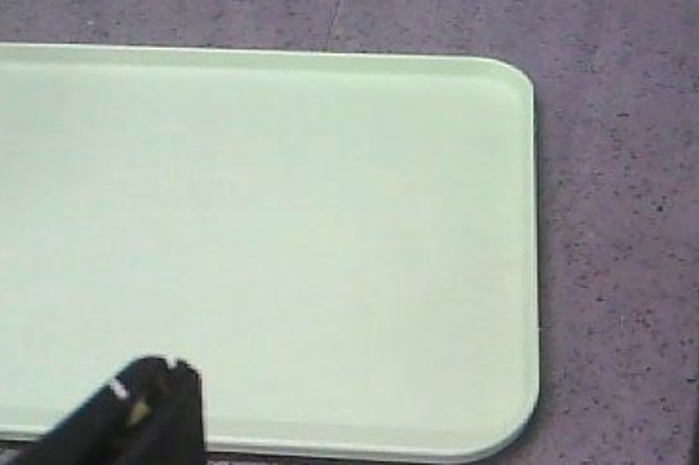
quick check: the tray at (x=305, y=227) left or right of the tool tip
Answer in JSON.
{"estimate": "left"}
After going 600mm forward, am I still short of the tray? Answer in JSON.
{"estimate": false}
